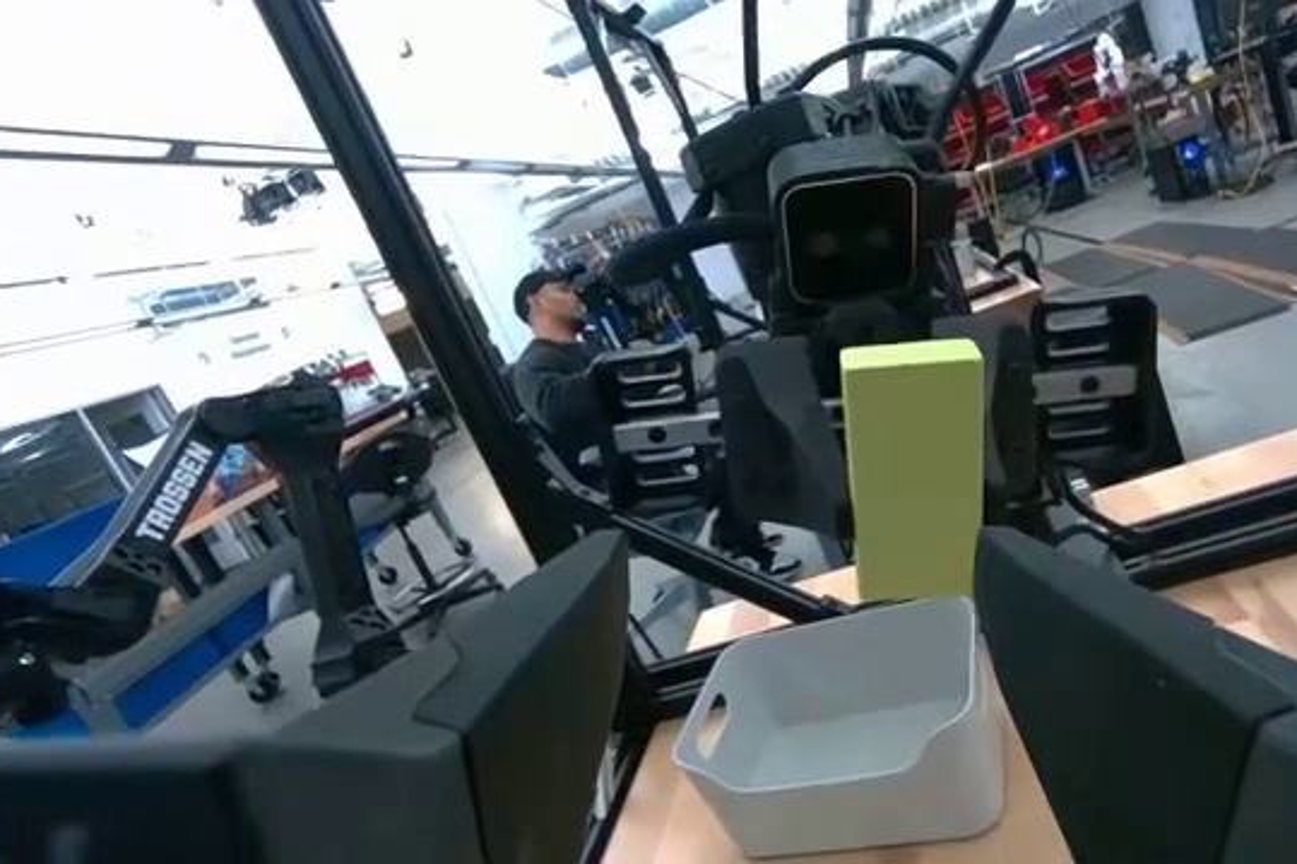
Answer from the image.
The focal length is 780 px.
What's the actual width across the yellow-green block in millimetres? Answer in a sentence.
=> I'd estimate 29 mm.
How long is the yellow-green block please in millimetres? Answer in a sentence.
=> I make the yellow-green block about 60 mm.
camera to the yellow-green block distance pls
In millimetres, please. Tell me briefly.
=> Maybe 167 mm.
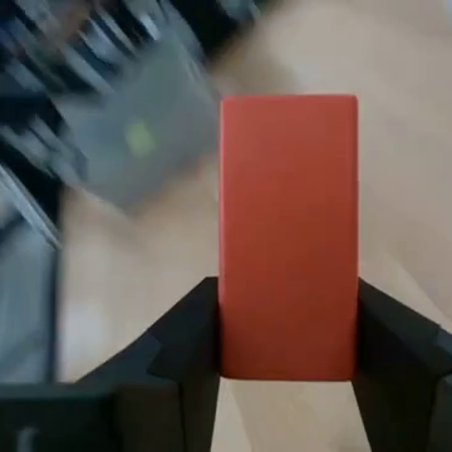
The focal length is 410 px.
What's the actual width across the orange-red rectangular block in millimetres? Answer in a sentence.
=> I'd estimate 29 mm.
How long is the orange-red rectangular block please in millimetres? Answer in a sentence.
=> I make the orange-red rectangular block about 60 mm.
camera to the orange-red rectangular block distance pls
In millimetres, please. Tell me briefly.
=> Maybe 86 mm.
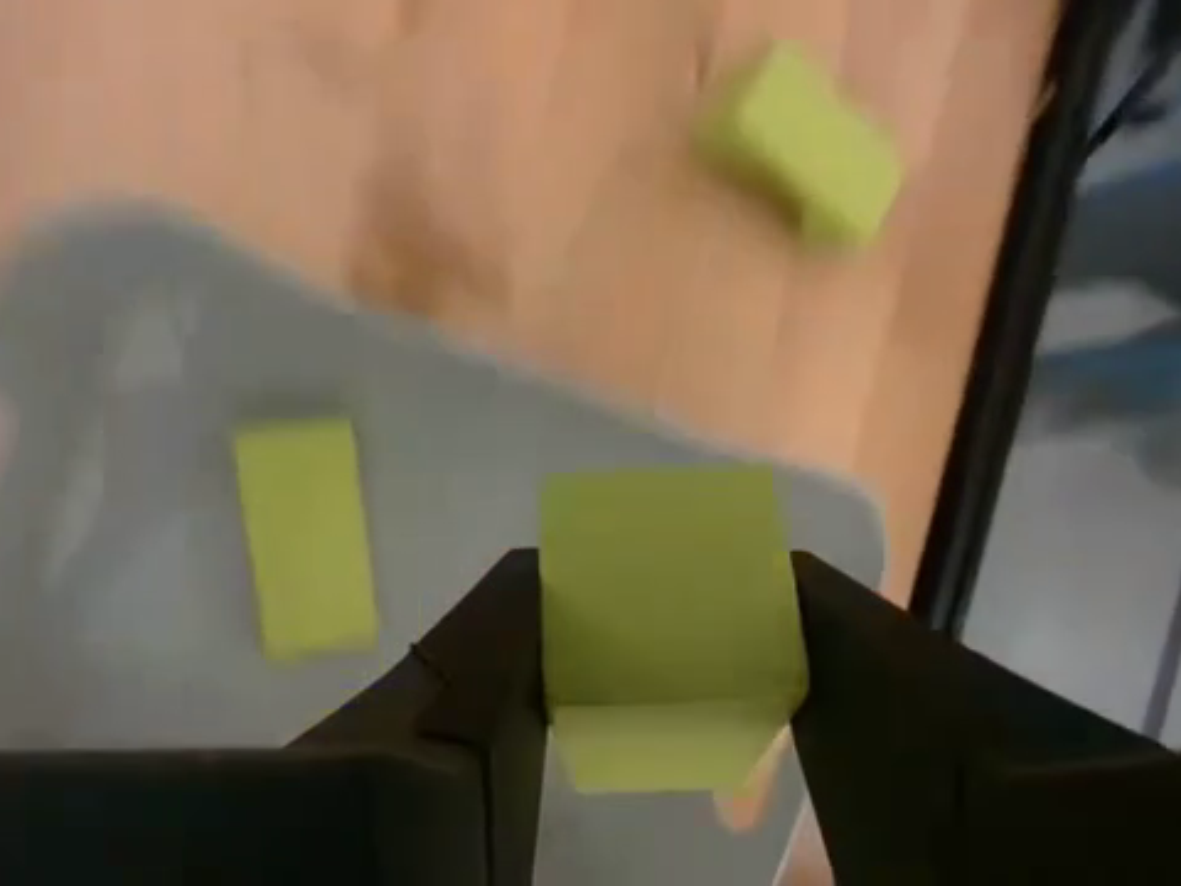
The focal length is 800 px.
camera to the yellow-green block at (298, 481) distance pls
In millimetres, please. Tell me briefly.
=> Maybe 202 mm.
